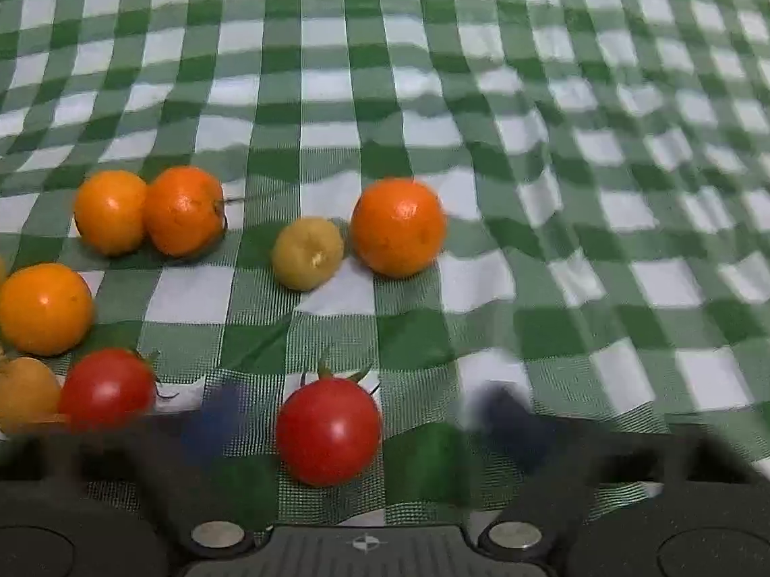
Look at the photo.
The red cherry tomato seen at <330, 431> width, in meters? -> 0.029
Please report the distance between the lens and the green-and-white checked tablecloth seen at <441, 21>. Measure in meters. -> 0.345
